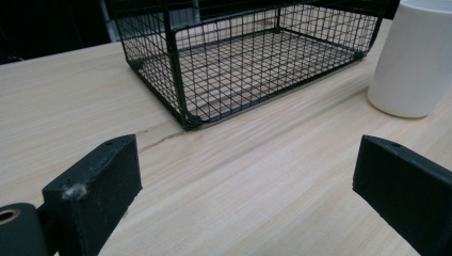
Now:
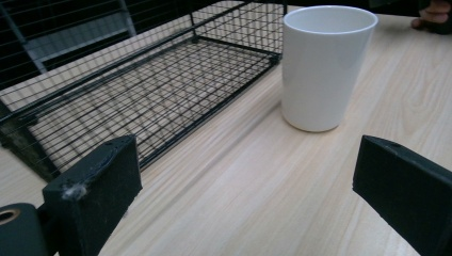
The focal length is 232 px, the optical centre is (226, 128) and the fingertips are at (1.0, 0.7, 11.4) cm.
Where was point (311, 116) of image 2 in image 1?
[401, 103]
